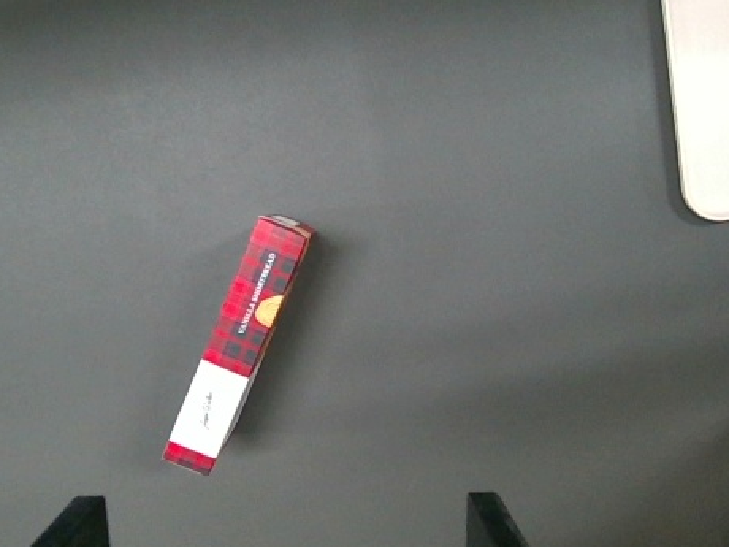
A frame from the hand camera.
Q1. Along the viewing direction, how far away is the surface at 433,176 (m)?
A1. 0.543

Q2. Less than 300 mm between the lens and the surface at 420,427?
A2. nope

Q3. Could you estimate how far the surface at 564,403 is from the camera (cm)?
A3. 57.3

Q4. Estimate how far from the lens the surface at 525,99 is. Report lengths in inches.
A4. 21.2

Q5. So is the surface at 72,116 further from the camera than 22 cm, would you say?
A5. yep

